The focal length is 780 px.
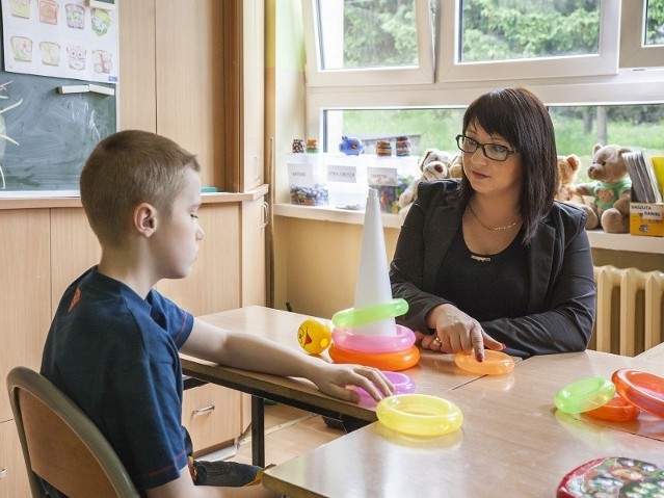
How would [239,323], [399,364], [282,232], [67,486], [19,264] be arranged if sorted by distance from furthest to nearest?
[282,232] → [19,264] → [239,323] → [399,364] → [67,486]

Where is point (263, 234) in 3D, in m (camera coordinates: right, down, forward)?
(-0.30, -0.06, 3.36)

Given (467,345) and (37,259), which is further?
(37,259)

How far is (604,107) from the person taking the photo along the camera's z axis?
9.06 ft

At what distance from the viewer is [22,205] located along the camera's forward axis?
234cm

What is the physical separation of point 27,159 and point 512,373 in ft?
5.63

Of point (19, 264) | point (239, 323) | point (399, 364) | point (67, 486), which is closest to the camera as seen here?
point (67, 486)

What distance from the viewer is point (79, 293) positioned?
1224mm

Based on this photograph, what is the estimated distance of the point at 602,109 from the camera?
277 cm

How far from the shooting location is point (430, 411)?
1.29 m

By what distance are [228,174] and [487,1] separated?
1226mm

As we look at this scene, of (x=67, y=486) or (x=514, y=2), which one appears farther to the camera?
(x=514, y=2)

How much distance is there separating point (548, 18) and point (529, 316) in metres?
1.47

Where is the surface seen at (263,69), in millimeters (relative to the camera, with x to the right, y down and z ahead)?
(-300, -787, 3400)

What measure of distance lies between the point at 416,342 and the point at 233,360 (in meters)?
0.44

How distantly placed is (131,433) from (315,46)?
2694 millimetres

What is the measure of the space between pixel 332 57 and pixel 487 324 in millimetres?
2127

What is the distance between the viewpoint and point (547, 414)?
1334 mm

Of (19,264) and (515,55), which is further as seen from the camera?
(515,55)

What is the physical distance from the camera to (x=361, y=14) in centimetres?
350

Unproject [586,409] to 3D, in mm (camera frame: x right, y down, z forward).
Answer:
(431, 271, 1314)

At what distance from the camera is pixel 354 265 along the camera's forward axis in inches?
133

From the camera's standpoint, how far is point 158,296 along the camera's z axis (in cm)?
146
